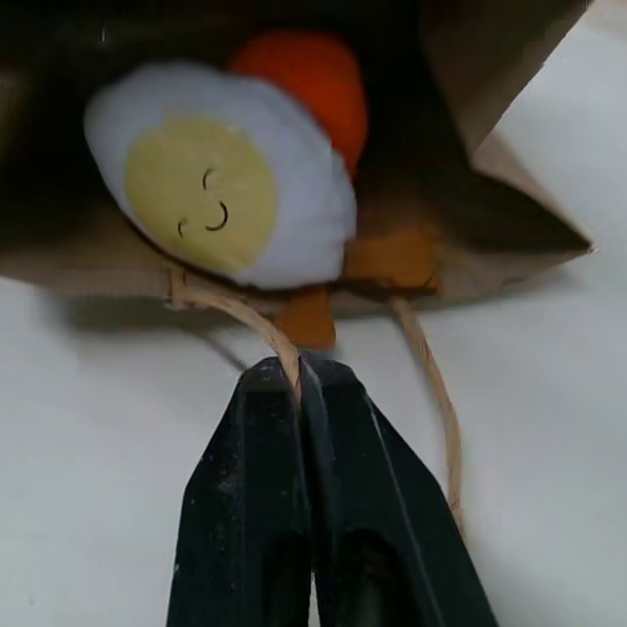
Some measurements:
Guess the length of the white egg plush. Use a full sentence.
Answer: In the real world, the longest dimension of the white egg plush is about 0.090 meters.
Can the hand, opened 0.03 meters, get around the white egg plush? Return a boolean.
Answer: False
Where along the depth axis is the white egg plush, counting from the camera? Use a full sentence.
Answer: The range from the camera to the white egg plush is 0.154 meters.
